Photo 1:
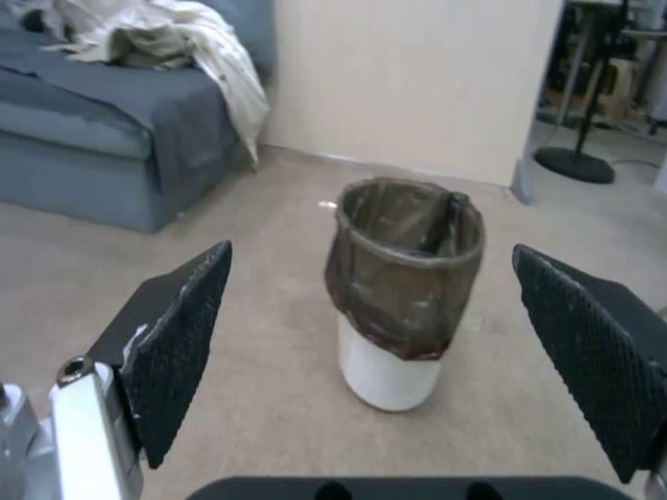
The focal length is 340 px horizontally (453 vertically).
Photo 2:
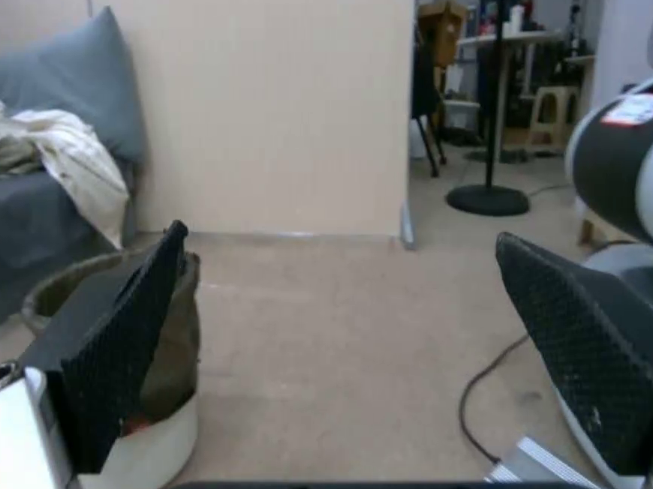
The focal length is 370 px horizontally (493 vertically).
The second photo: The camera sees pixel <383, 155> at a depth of 1462 mm.
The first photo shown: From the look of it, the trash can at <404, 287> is 479 mm from the camera.
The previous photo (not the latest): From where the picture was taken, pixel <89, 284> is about 732 mm away.
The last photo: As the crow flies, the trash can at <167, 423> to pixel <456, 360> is 610 mm.
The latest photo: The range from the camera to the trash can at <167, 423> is 570 mm.
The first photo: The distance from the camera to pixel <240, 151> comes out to 1323 mm.
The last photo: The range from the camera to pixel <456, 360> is 837 mm.
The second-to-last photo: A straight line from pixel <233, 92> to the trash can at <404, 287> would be 879 mm long.
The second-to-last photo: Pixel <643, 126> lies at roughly 3145 mm from the camera.
